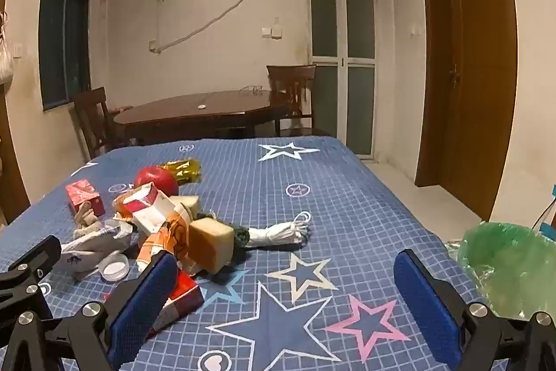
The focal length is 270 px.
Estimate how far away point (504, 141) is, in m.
1.168
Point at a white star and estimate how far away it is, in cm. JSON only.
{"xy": [275, 151], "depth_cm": 70.3}
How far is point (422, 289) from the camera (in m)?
0.083
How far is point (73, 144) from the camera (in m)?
1.544
